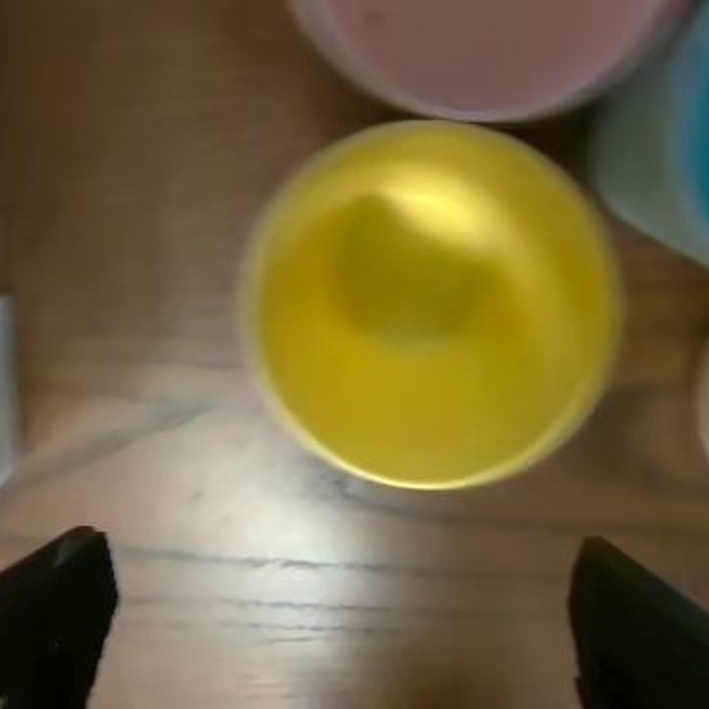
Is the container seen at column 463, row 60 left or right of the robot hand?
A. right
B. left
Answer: A
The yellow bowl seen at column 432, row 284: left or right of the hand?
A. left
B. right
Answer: B
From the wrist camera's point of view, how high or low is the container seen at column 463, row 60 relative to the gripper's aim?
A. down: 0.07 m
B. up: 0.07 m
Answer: B
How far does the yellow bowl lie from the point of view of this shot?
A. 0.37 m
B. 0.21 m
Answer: B
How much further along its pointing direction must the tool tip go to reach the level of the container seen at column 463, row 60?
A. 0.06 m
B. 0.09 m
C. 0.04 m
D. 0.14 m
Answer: A
